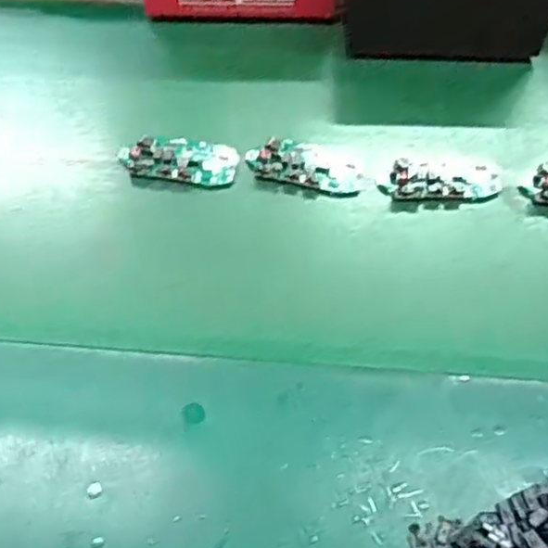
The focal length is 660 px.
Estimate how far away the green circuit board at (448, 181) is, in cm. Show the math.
Edges: (378, 184), (501, 191)
Actual span ≈ 10.2 cm
Span in pixels = √((501 - 378)² + (191 - 184)²) = 123 px
Depth = focal length × actual span / span in pixels = 660 × 10.2 / 123 = 54.7 cm
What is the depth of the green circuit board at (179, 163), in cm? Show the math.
Edges: (118, 153), (237, 170)
Actual span ≈ 10.2 cm
Span in pixels = √((237 - 118)² + (170 - 153)²) = 120 px
Depth = focal length × actual span / span in pixels = 660 × 10.2 / 120 = 56.1 cm
